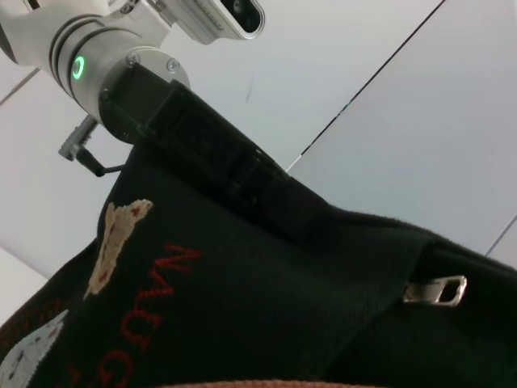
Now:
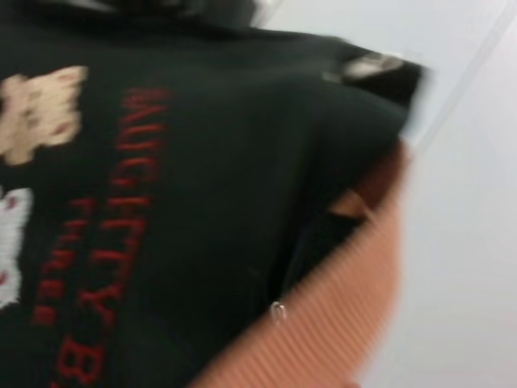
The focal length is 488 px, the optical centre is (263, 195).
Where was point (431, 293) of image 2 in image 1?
out of view
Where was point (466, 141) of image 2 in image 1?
out of view
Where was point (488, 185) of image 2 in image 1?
out of view
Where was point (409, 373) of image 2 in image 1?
out of view
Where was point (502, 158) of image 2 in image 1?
out of view
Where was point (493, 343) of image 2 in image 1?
out of view
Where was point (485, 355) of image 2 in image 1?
out of view
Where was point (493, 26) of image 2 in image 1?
out of view
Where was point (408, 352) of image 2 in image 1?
out of view
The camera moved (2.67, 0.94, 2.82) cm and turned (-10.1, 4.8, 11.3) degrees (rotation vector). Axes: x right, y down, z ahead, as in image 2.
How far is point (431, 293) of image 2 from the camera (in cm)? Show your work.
In image 1: out of view, so can't triangulate
Depth by eye ~ 47.6 cm
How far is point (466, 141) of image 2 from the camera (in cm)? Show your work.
In image 1: out of view, so can't triangulate
Depth by eye ~ 51.7 cm
